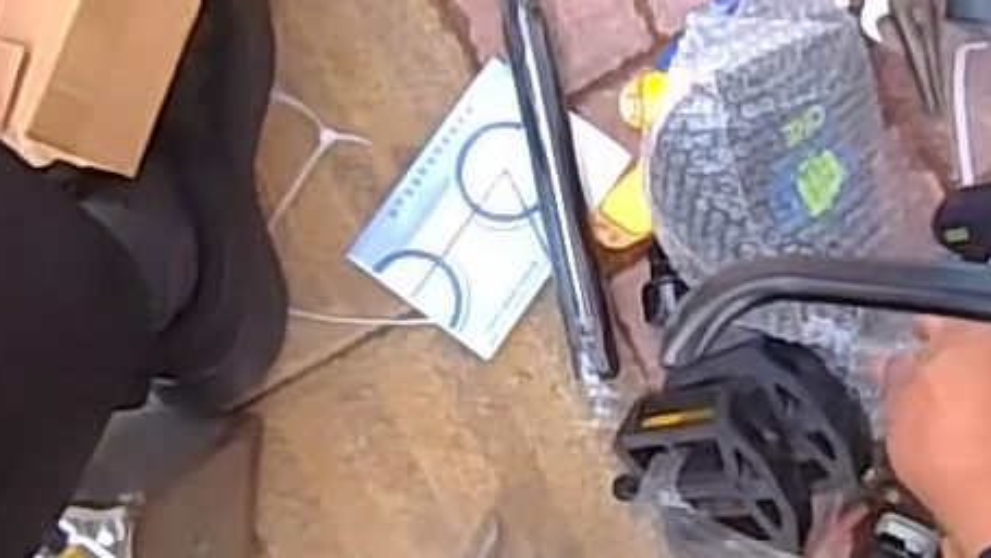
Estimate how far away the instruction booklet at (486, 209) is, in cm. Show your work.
Endpoints: (576, 114), (427, 321)
Actual size ≈ 14.7 cm
Size in pixels = √((576 − 427)² + (321 − 114)²) = 255 px
Focal length ≈ 1260 px
Distance from the camera = focal length × actual size / size in pixels = 1260 × 14.7 / 255 = 72.6 cm
